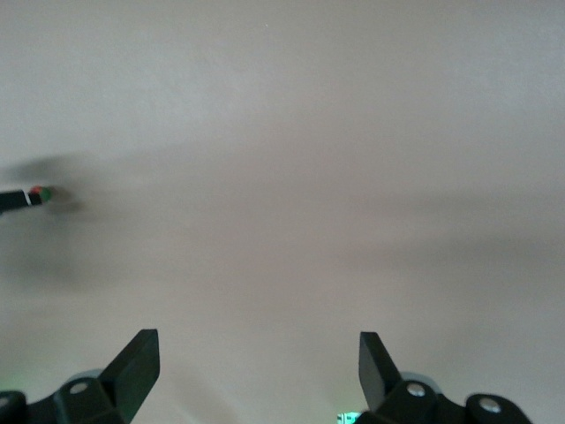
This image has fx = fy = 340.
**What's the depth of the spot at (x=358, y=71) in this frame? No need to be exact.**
Looks like 0.51 meters.

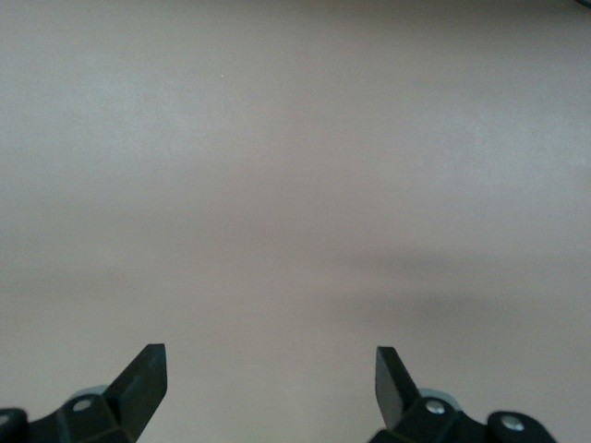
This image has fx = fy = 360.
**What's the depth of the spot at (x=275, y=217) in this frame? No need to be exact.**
Looks like 0.57 meters.

